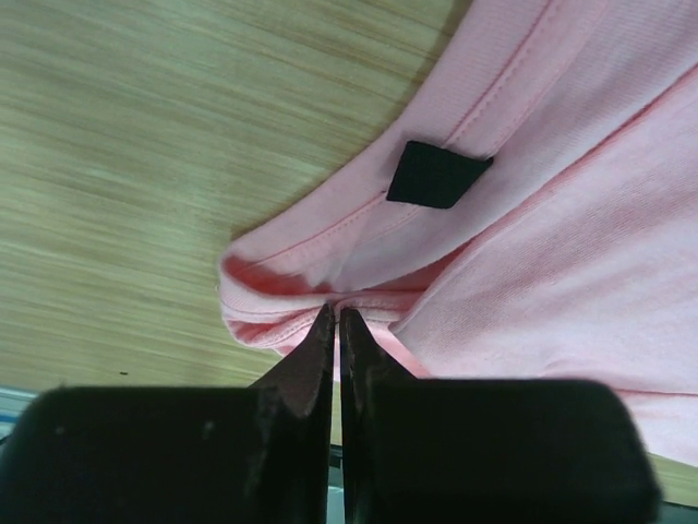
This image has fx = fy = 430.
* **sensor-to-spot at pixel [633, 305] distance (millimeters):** 136
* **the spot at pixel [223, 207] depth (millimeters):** 122
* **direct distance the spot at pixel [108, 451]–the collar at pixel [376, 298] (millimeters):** 115
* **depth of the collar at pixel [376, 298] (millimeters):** 143
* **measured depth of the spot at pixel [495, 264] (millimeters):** 125
